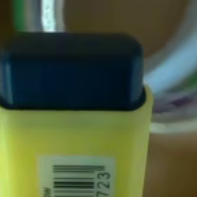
The actual distance between the yellow highlighter near [71, 164] and the surface at [81, 126] is close to 0.7 cm.
The distance of the surface at [118, 152] from the surface at [119, 76] is about 1.2 cm.
Between the surface at [118, 153] and the surface at [186, 97], the distance is 12.3 cm.
The yellow highlighter near [71, 164] is at a depth of 6.8 cm.
In camera coordinates, the surface at [186, 97] has a depth of 18.6 cm.
In this image, the depth of the surface at [119, 76] is roughly 6.3 cm.
From the viewpoint of this photo, the surface at [99, 155] is 6.8 cm away.
